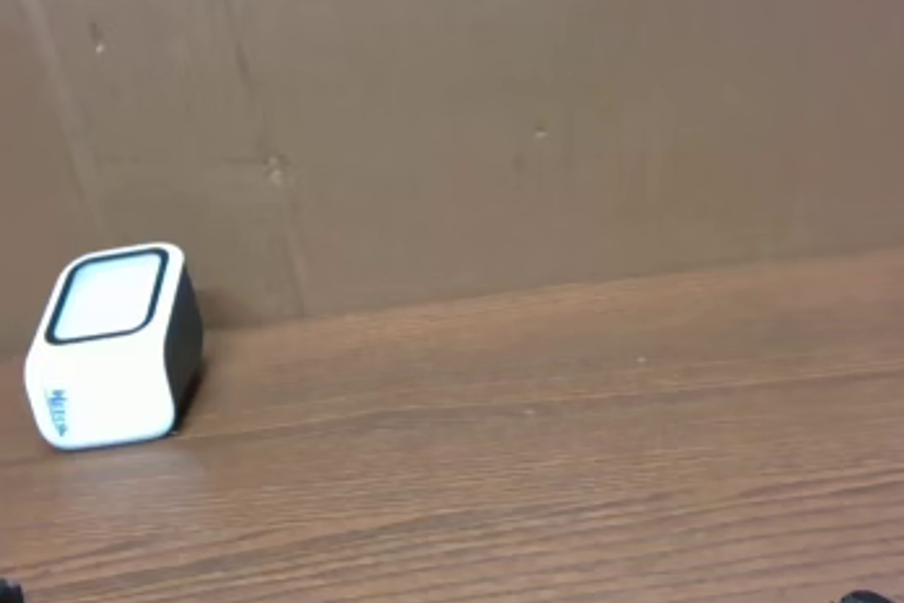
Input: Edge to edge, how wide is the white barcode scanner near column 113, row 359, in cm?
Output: 10.5 cm
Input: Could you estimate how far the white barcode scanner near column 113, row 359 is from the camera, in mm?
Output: 505 mm
